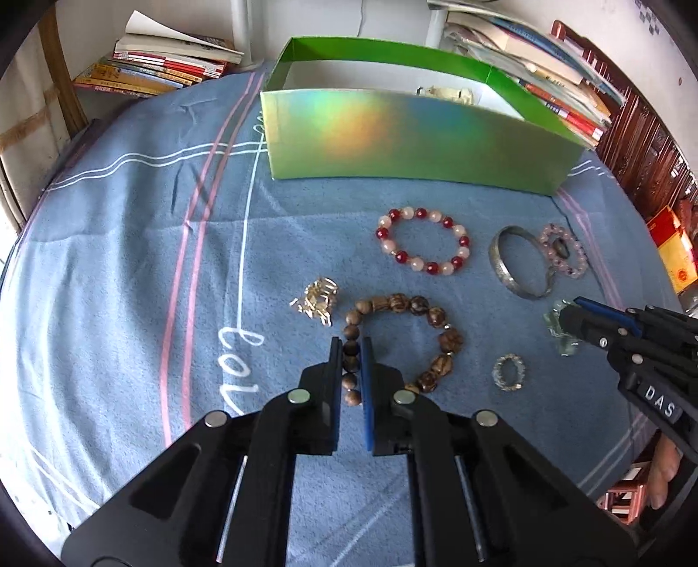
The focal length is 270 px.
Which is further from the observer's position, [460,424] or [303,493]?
[303,493]

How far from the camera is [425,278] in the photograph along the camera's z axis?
0.511 feet

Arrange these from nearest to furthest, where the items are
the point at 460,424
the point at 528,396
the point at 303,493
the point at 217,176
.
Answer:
the point at 460,424, the point at 303,493, the point at 528,396, the point at 217,176

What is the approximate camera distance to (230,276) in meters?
0.147

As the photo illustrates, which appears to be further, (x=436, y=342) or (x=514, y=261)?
(x=514, y=261)

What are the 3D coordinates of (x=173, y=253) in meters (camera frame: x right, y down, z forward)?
(-0.117, -0.015, 0.151)

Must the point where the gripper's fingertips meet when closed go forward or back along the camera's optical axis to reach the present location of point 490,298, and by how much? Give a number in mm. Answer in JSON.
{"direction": "forward", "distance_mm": 22}

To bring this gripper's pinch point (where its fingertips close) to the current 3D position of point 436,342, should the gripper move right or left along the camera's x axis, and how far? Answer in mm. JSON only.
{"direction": "right", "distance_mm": 48}

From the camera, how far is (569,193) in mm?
218

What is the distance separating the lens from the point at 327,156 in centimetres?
17.2

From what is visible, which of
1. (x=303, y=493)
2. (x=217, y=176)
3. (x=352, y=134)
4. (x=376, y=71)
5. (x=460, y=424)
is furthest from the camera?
(x=376, y=71)

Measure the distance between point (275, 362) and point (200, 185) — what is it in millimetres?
152

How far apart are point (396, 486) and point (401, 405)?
6.6cm

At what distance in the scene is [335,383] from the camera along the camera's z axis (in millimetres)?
87

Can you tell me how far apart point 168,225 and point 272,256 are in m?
0.090

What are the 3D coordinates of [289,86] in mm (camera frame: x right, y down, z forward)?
(-74, -238, 269)

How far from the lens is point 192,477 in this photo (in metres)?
0.041

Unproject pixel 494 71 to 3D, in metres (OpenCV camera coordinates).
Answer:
(0.200, -0.280, 0.244)

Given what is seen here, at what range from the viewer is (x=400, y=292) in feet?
0.493

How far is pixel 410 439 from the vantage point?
2.47 inches

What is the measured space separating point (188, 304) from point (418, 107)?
0.597 feet

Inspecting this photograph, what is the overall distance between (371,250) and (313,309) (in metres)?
0.056

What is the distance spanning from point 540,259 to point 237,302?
0.217 metres

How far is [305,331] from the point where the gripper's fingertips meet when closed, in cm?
2.3

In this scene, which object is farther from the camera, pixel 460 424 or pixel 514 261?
pixel 514 261

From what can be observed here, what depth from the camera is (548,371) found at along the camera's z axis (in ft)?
0.421

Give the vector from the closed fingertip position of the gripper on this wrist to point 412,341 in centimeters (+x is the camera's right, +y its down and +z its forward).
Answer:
(3.4, -0.1, 0.6)
